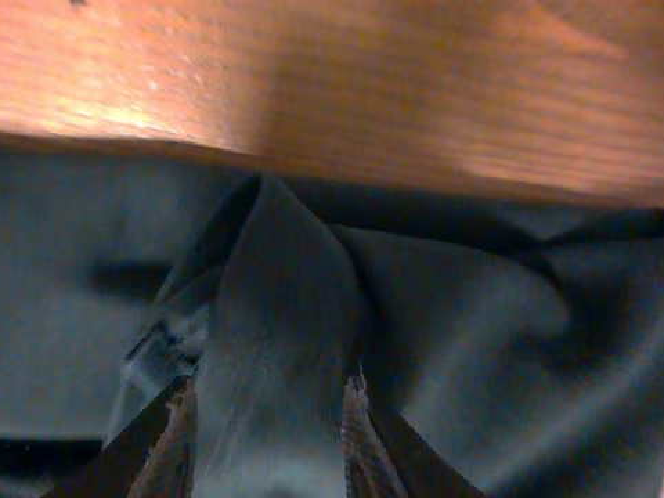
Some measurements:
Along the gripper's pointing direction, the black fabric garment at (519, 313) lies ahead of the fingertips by 49mm.
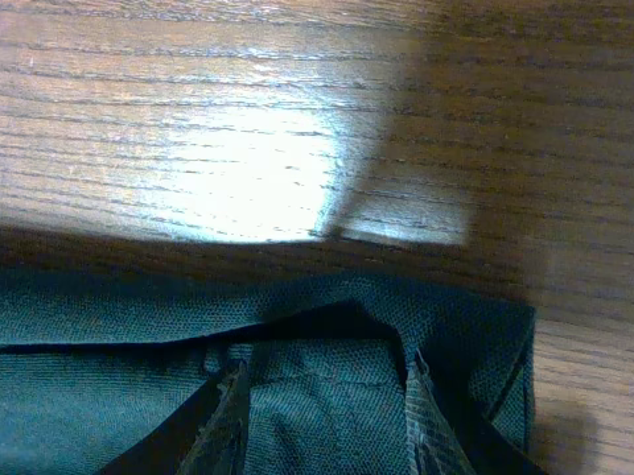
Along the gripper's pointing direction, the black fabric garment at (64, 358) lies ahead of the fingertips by 23mm.
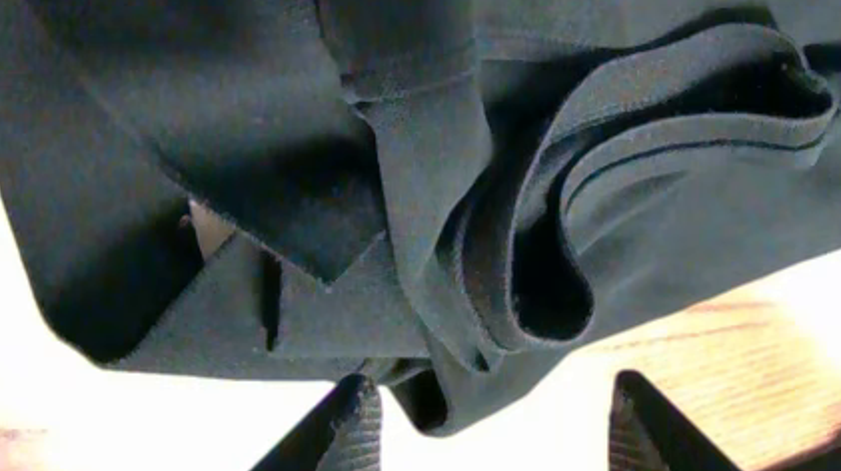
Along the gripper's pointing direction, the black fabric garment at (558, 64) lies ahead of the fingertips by 112mm.
